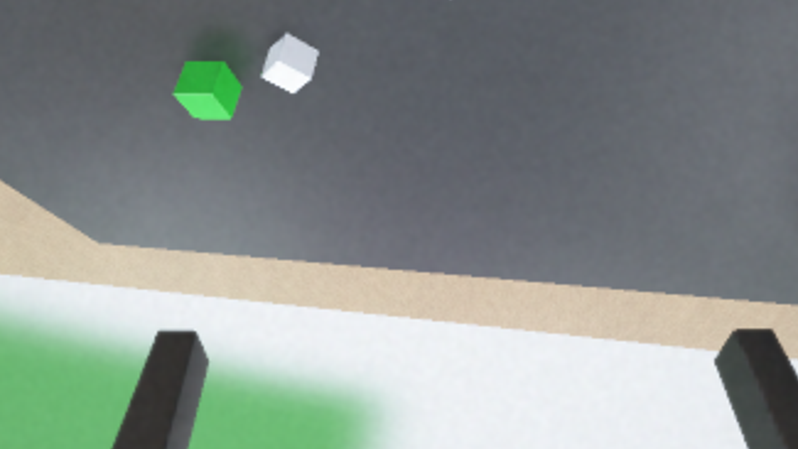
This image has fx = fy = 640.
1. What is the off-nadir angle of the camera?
roughly 68°
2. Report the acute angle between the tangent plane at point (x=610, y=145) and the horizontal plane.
roughly 0°
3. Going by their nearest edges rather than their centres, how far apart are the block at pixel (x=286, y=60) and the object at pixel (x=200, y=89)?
roughly 1.7 in
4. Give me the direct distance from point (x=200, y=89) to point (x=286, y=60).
roughly 3.1 in
